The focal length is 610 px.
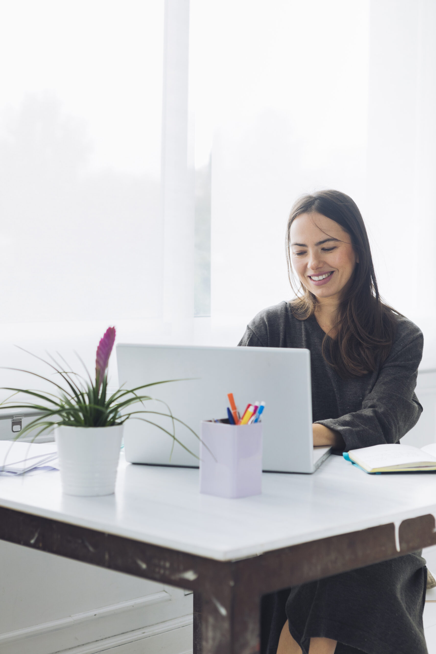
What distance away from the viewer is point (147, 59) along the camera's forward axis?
1869 mm

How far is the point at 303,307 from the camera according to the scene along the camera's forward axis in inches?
67.6

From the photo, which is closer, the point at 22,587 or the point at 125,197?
the point at 22,587

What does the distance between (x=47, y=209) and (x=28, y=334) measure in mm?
336

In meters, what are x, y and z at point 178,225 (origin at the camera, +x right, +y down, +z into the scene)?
(-0.13, -0.32, 1.93)

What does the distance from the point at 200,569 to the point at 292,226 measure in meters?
1.19

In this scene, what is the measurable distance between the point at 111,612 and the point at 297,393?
1.05 meters

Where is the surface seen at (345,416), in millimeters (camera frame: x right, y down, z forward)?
(267, 186, 1273)

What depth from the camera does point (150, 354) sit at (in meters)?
1.02

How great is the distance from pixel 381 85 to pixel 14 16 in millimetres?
1571

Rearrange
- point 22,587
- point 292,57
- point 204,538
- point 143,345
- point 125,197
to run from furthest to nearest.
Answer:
point 292,57 > point 125,197 > point 22,587 > point 143,345 > point 204,538

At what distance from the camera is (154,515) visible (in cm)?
78

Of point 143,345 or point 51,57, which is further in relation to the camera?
point 51,57

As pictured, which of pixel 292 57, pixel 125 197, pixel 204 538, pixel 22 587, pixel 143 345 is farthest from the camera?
pixel 292 57

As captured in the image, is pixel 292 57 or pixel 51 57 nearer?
pixel 51 57

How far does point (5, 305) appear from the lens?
1562 millimetres

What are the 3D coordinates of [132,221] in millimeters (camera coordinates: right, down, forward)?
(-255, -316, 1827)

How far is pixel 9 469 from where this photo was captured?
3.32ft

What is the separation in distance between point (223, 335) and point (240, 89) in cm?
83

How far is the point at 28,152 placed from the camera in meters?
1.59

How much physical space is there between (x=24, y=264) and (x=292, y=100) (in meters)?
1.20

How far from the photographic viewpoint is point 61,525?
794 mm

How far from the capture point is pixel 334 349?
63.3 inches
